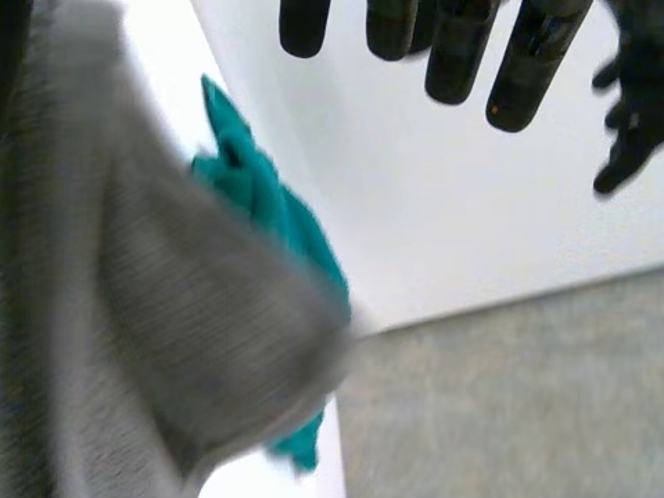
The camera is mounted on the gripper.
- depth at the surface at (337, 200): 0.693 m
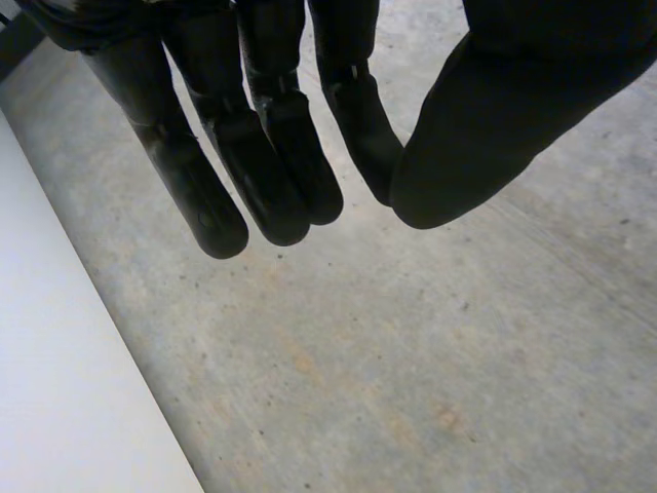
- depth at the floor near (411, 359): 0.527 m
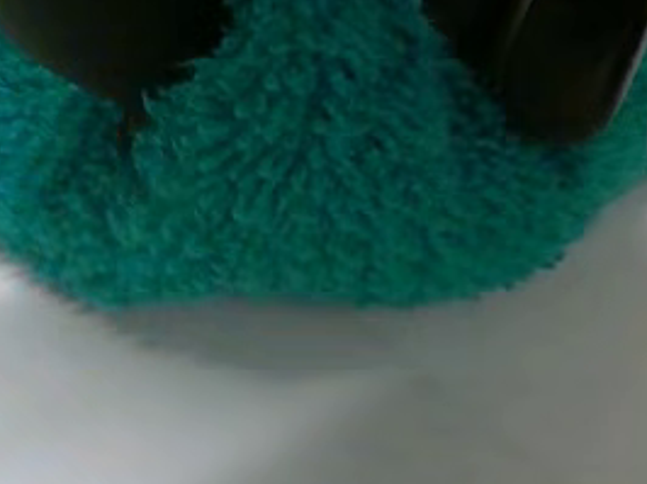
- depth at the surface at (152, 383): 0.120 m
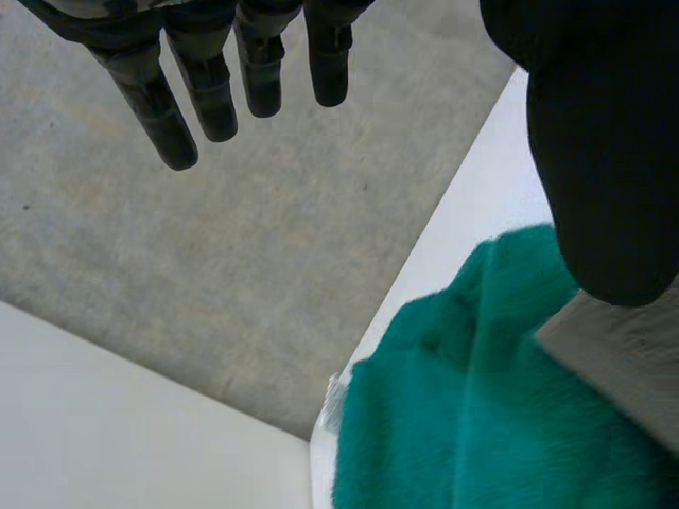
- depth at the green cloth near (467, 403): 0.210 m
